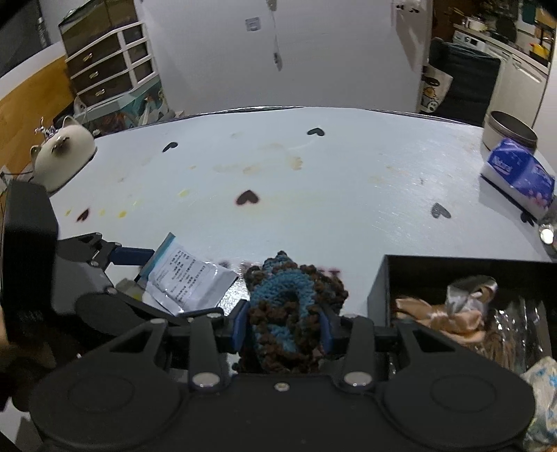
* **real distance point 493,165 to point 395,125:** 18.6 cm.
* **distance camera to point 485,149:** 34.2 cm.
* **shallower of point 493,165 and point 395,125:** Point 493,165.
* **point 440,212–point 335,244 distance:** 14.2 cm.
* **point 256,295/point 351,270 closer to camera:** Point 256,295.
* **depth to point 440,212:** 27.1 cm.
* **depth to point 335,244:** 25.9 cm.
